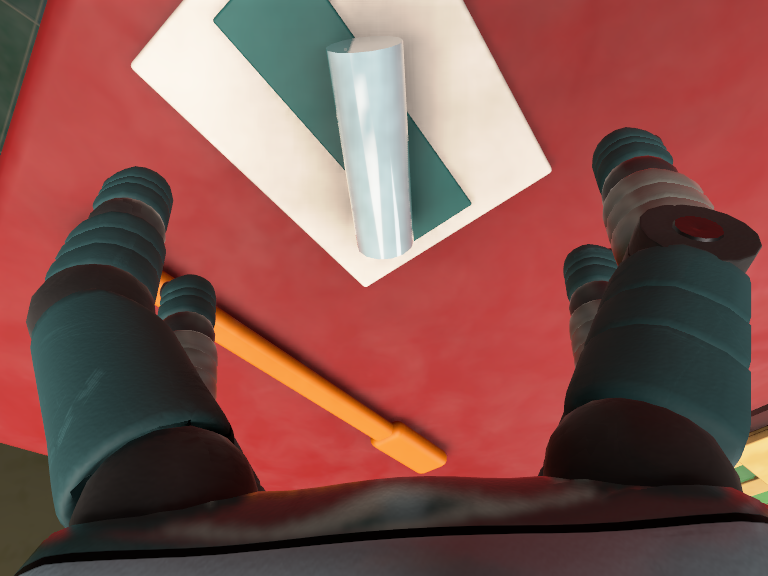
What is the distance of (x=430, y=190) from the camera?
7.41 inches

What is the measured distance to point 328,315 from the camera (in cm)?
24.5

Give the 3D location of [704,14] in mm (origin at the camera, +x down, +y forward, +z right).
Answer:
(-101, 153, 118)

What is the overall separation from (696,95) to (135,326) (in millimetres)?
217

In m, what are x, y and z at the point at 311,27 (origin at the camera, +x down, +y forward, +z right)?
(-0.092, 0.146, -0.026)

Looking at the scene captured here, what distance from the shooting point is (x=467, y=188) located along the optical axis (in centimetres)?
19.0

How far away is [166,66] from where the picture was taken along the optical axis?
0.154m

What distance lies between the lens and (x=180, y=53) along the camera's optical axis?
15.2 cm

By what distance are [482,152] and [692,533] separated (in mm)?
168

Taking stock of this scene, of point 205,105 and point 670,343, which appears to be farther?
point 205,105

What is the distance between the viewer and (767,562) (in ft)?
0.100

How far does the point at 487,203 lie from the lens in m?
0.196

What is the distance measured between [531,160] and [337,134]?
85 millimetres

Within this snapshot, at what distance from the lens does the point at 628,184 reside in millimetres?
88

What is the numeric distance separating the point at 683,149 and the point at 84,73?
0.825ft

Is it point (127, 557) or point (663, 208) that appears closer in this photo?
point (127, 557)

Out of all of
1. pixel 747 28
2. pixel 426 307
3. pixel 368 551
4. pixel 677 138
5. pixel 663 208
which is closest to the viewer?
pixel 368 551

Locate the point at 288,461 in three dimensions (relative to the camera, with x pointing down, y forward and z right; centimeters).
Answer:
(14.8, 35.4, -8.2)

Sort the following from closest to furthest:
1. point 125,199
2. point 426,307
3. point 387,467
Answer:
point 125,199 → point 426,307 → point 387,467

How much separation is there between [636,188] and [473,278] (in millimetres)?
145

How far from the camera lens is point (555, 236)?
0.702 ft

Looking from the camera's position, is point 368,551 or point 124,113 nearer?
point 368,551

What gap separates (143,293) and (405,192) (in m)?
0.111
